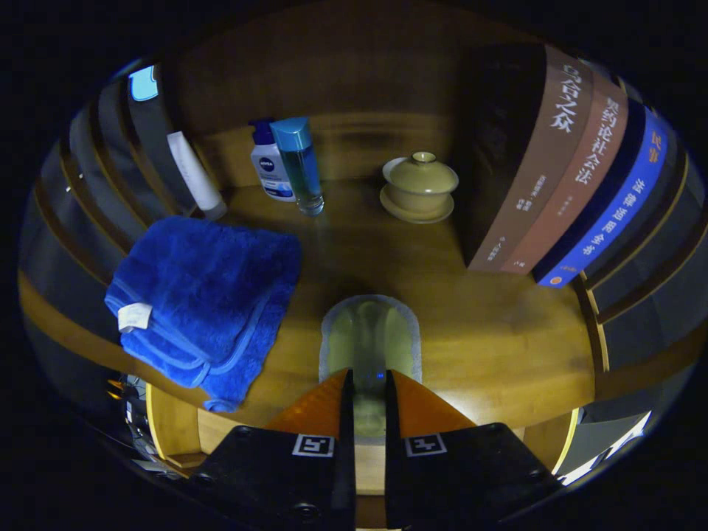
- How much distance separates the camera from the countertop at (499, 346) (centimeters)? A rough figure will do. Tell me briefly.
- Along the camera's viewing axis, the countertop at (499, 346) is 17 centimetres out.
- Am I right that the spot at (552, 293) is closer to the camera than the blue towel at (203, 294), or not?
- no
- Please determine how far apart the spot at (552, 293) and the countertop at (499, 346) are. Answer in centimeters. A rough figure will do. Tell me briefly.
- The spot at (552, 293) and the countertop at (499, 346) sit about 10 centimetres from each other.
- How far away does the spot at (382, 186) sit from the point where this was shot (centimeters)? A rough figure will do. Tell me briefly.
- Seen from the camera, the spot at (382, 186) lies at a depth of 31 centimetres.
